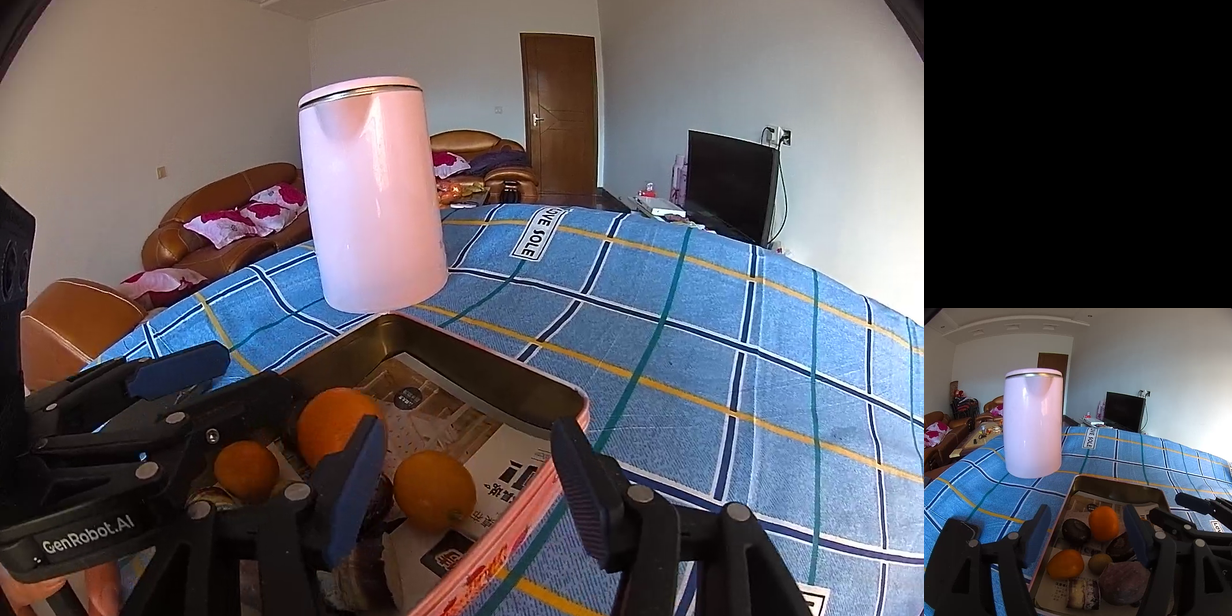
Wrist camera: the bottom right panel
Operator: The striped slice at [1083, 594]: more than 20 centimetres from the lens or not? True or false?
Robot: False.
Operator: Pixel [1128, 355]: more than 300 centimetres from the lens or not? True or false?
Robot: False.
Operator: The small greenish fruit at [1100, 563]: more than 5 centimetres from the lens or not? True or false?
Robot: True.
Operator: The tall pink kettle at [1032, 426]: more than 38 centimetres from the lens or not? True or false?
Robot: False.
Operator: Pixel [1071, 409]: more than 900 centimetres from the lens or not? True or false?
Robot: False.
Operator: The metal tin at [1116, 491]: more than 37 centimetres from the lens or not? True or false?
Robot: False.
